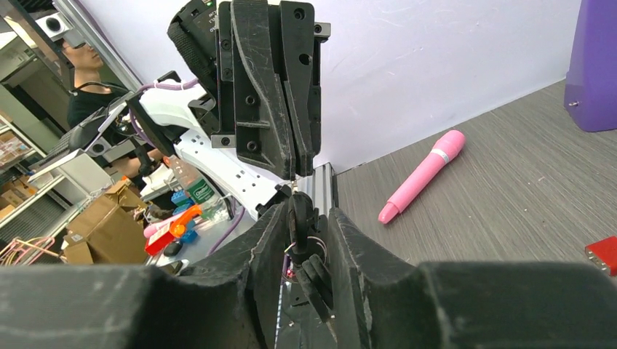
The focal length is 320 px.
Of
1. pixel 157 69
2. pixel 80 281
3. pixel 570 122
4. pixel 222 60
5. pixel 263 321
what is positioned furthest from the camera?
pixel 157 69

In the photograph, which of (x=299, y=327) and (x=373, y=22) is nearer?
(x=299, y=327)

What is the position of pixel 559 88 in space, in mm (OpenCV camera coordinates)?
(491, -173, 615)

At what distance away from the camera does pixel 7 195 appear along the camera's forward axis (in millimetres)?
3139

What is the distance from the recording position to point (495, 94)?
0.722m

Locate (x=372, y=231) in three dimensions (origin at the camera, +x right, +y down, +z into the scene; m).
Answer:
(0.110, 0.100, 0.563)

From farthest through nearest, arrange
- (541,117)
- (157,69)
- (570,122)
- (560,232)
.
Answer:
(157,69) > (541,117) > (570,122) > (560,232)

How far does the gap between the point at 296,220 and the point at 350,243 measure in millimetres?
63

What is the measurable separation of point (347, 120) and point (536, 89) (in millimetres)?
428

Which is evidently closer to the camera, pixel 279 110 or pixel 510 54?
pixel 279 110

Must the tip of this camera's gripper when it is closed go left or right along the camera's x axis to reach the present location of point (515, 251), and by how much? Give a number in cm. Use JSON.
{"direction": "right", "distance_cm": 26.9}

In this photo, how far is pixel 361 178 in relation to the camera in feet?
2.338

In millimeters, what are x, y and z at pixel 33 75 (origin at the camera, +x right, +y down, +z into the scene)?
(-3079, -1119, 3470)

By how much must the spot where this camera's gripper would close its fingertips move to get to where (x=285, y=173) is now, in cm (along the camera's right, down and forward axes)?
(-0.9, -1.8, 0.1)

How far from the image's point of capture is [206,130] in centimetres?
36.0

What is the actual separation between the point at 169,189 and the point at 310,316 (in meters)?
1.051

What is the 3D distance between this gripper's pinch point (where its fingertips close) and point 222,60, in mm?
119

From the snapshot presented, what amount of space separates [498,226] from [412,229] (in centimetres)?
12.5

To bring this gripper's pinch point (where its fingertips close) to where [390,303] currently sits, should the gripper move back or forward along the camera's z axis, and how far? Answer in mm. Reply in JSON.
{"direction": "back", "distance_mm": 105}

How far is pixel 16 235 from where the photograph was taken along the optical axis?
320.3 cm

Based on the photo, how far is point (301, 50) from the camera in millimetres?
192

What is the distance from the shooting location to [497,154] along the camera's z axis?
559 mm

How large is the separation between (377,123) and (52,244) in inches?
154.51

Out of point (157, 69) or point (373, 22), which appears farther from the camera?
point (157, 69)

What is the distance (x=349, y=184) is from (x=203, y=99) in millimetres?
429

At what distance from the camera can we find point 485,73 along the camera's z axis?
69.7 centimetres

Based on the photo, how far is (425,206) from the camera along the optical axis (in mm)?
545
